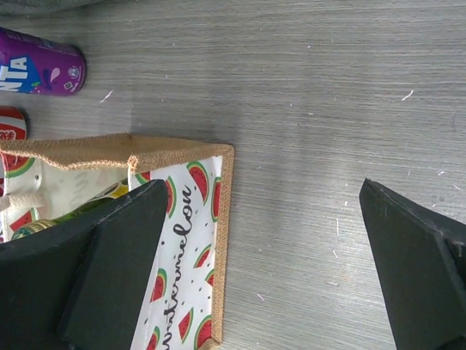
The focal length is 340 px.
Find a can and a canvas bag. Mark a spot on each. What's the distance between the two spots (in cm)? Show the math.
Can: pixel (34, 65), depth ≈ 35.6 cm
Canvas bag: pixel (181, 309), depth ≈ 30.6 cm
Difference in the image plane ≈ 29.0 cm
Depth difference = 35.6 − 30.6 = 5.0 cm
Distance = √(difference in the image plane² + depth difference²) = √(29.0² + 5.0²) = 29.4 cm
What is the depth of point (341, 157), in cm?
31.8
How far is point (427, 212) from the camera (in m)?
0.103
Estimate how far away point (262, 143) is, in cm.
34.5
